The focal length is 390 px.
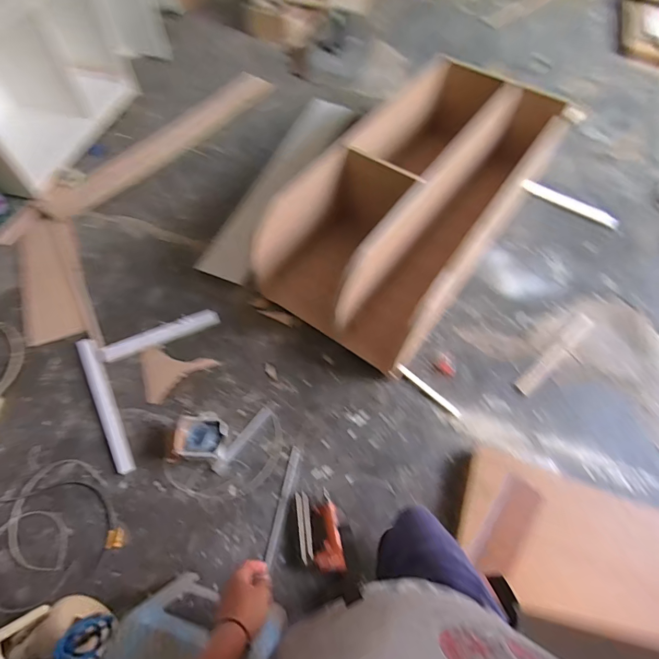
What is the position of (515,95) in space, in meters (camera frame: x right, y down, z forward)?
(0.855, -1.079, 1.818)

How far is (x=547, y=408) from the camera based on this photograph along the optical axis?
153.4cm

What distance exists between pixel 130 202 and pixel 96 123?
21.08 inches

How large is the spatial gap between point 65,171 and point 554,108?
7.754ft

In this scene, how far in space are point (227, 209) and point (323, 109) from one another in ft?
2.381

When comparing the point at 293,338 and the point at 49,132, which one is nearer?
the point at 293,338

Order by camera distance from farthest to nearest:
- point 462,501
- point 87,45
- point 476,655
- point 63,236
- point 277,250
point 87,45, point 63,236, point 277,250, point 462,501, point 476,655

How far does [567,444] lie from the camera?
1483 millimetres

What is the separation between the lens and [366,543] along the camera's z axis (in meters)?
1.258

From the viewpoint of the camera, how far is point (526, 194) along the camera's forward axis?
6.500ft

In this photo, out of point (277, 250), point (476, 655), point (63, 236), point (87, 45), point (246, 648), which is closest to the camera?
point (476, 655)

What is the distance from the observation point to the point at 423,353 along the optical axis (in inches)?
62.60

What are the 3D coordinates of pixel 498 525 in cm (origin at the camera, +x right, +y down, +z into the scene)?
(54.7, 63.1, 127.3)

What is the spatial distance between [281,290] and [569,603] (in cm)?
139.1

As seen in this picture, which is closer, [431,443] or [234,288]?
[431,443]

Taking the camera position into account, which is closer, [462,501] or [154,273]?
[462,501]

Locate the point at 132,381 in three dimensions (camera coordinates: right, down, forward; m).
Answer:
(-0.749, 0.197, 1.500)

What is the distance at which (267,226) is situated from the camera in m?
1.633

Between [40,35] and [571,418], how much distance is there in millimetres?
2877

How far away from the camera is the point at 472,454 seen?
143.5 cm

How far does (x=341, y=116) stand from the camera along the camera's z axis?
2.007 meters

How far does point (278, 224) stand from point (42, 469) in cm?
121.7

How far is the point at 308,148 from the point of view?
6.662ft
